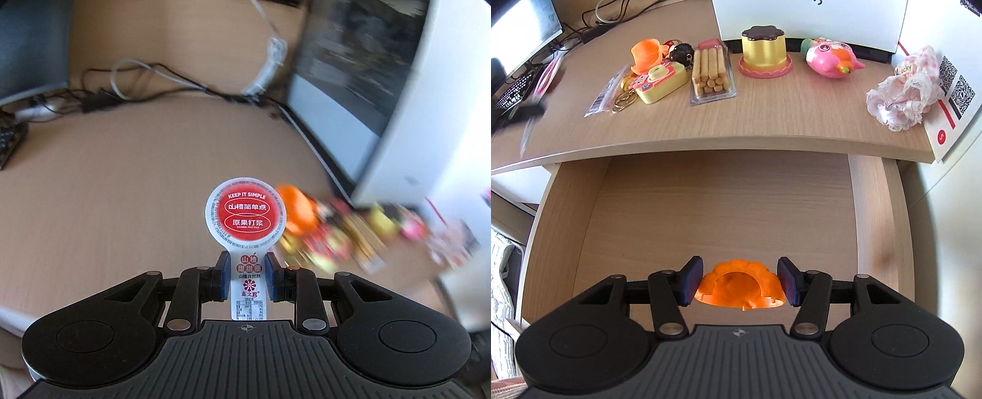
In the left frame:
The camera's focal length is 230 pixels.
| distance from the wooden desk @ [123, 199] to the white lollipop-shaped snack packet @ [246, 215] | 20.9 cm |
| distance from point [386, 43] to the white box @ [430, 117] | 11.3 cm |
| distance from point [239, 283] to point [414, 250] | 31.9 cm |
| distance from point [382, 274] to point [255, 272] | 21.4 cm |
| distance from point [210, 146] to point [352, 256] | 28.9 cm |
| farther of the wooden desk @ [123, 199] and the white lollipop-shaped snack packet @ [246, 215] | The wooden desk |
